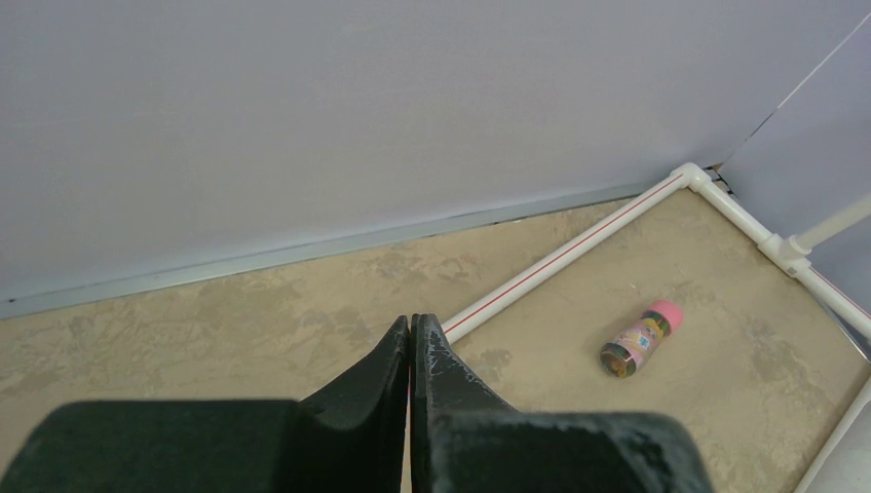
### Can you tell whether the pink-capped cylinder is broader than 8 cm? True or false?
False.

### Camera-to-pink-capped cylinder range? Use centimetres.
The camera is 50.8 cm from the pink-capped cylinder.

